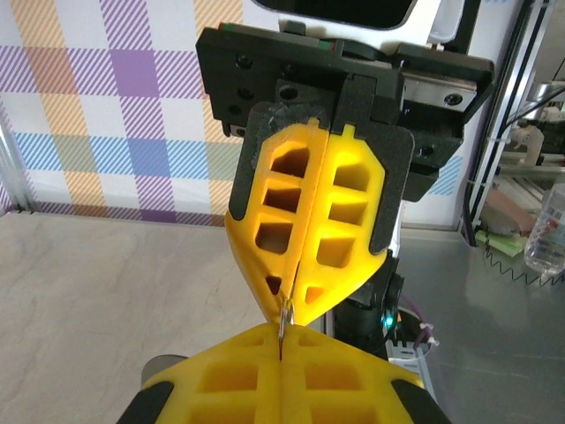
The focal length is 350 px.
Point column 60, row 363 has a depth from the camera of 45 centimeters.
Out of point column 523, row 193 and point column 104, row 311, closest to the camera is point column 104, row 311.
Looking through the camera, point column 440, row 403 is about 41 centimeters away.
